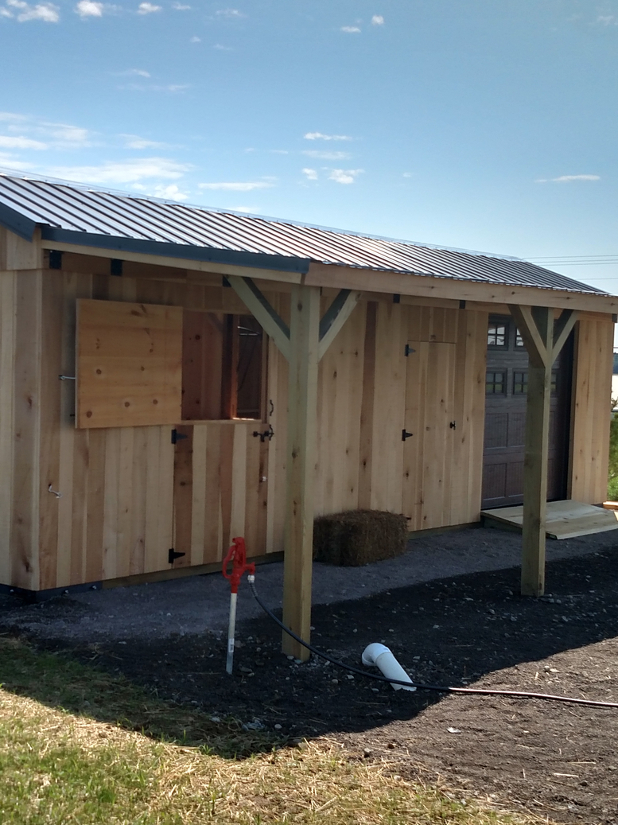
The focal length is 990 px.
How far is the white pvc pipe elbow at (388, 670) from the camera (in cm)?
534.0
